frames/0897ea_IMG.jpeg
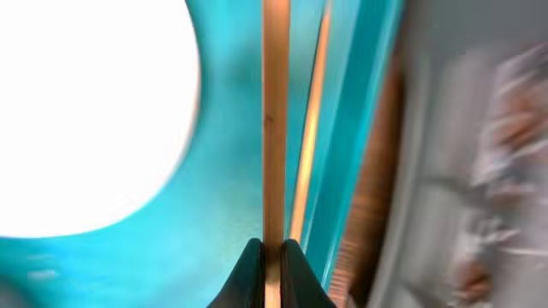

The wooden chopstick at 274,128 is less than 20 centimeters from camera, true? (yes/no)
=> yes
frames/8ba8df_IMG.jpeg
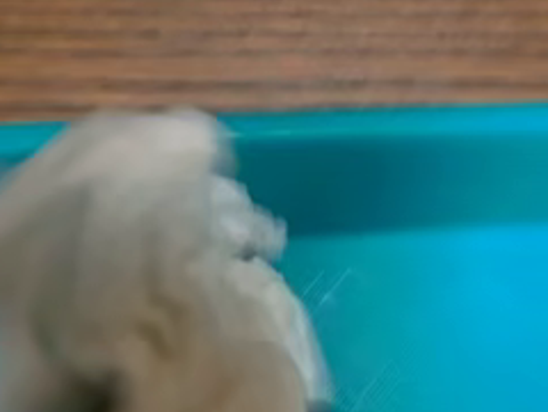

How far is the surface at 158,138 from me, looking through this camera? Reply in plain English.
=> That's 9.1 centimeters.
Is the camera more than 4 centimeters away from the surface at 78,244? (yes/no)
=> yes
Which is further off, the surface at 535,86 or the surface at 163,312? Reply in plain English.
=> The surface at 535,86, by depth.
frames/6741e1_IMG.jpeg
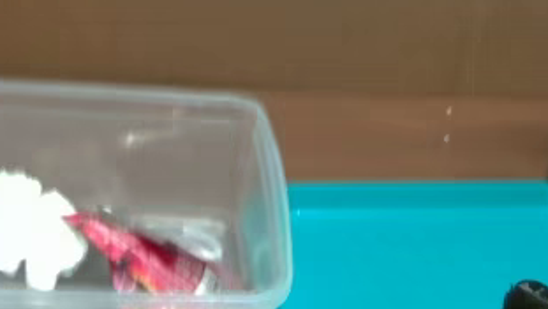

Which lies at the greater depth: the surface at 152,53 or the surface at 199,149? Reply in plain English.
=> The surface at 152,53, it's more distant.
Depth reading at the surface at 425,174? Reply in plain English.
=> About 53.1 centimeters from the camera.
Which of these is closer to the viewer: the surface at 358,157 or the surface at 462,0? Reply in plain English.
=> It looks like the surface at 358,157 is nearer.
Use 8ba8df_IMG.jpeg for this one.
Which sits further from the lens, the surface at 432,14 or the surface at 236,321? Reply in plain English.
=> That's the surface at 432,14.
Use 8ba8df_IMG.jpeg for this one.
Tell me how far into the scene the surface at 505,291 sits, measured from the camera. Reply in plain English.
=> Roughly 11.4 centimeters.
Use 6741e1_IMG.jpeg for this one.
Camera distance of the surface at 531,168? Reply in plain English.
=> Somewhere near 56.1 centimeters.
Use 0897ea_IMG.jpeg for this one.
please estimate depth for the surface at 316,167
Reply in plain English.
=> I'd estimate 15.2 centimeters.
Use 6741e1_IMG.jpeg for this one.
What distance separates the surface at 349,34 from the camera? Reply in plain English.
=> 62.9 centimeters.
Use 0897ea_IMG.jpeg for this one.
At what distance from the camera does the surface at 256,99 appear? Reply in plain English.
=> Estimated at 14.2 centimeters.
